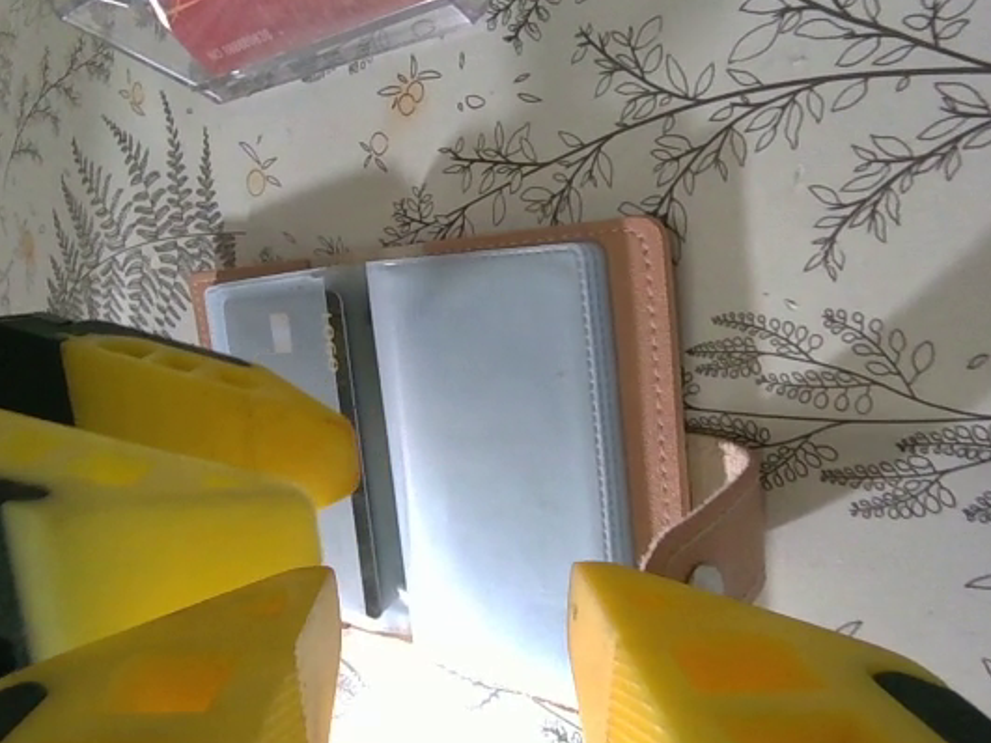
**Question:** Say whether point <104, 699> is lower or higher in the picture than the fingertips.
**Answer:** lower

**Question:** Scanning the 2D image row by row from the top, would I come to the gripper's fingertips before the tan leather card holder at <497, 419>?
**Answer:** no

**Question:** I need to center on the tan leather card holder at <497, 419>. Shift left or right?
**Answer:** right

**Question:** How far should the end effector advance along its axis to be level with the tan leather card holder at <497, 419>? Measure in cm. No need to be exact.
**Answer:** 6 centimeters

